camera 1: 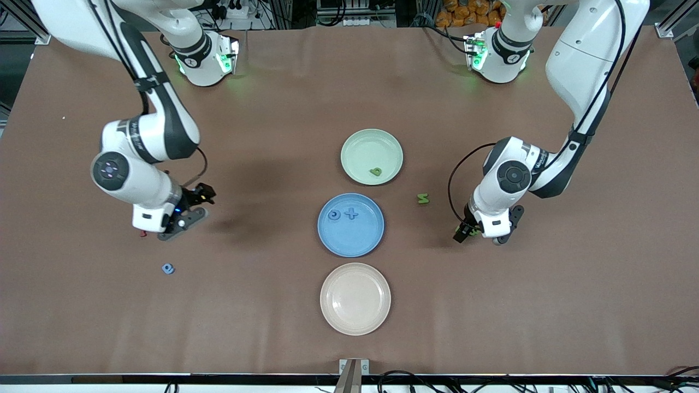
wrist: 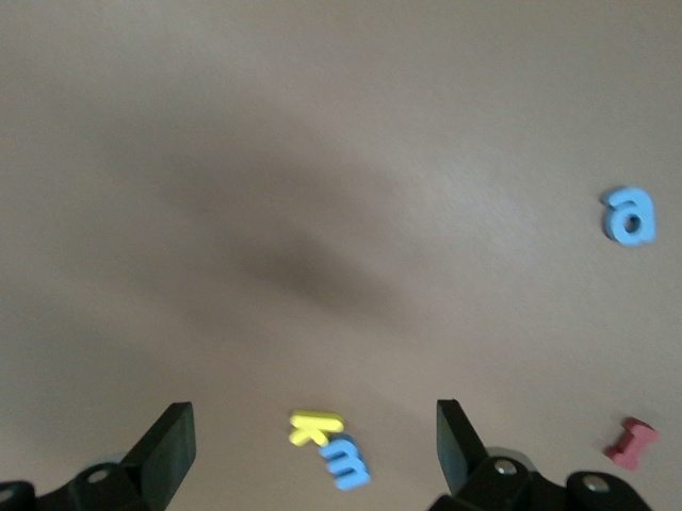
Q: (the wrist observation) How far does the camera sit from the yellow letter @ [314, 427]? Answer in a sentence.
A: The estimated depth of the yellow letter @ [314, 427] from the camera is 27.6cm.
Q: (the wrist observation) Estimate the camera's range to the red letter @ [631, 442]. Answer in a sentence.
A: By my estimate, the red letter @ [631, 442] is 26.7cm from the camera.
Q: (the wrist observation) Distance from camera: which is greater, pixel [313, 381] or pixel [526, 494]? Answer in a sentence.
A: Comparing how far pixel [313, 381] and pixel [526, 494] are from the camera, the farther is pixel [313, 381].
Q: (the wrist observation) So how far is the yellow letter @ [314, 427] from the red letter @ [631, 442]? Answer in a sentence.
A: The distance from the yellow letter @ [314, 427] to the red letter @ [631, 442] is 20.8cm.
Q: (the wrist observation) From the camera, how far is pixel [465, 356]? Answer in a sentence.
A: Pixel [465, 356] is at a depth of 26.7cm.
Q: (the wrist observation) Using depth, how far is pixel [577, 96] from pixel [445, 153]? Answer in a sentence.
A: The vector from pixel [577, 96] to pixel [445, 153] has a length of 8.0cm.
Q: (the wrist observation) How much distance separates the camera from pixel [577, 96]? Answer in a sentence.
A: The camera's distance to pixel [577, 96] comes out to 23.3cm.
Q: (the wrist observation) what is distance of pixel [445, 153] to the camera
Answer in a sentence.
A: The distance between the lens and pixel [445, 153] is 24.4cm.
